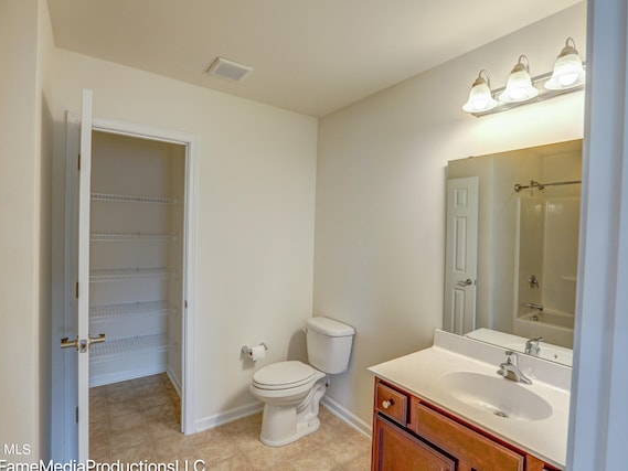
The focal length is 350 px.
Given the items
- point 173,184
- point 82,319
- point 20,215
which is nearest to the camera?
point 20,215

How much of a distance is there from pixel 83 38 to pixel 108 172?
160 cm

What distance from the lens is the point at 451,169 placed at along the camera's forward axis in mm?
1895

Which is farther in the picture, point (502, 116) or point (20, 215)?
point (502, 116)

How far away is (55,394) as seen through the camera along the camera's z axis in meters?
2.01

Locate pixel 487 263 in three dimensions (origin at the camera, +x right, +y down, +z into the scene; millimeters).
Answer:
(909, 145, 1777)

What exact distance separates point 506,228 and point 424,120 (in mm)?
808

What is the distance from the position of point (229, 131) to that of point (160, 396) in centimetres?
228

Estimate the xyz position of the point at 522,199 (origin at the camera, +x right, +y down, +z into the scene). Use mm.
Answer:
(997, -173, 1614)

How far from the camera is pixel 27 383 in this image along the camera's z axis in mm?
1344

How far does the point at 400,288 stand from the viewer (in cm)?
221

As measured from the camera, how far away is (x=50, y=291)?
193 cm

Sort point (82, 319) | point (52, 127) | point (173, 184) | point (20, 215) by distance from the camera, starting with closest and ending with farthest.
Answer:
point (20, 215), point (82, 319), point (52, 127), point (173, 184)

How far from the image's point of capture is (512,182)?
1.64m

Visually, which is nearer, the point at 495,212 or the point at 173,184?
the point at 495,212

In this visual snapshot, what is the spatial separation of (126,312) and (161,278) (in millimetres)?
457

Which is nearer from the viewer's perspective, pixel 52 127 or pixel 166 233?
pixel 52 127

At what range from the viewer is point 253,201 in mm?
2664

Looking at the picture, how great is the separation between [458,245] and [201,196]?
170 cm

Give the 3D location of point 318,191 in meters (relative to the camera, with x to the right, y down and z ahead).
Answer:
(0.04, -0.38, 2.95)

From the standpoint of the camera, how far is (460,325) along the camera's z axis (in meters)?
1.85

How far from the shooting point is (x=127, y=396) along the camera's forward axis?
2.98 metres

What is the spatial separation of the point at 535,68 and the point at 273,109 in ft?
5.89
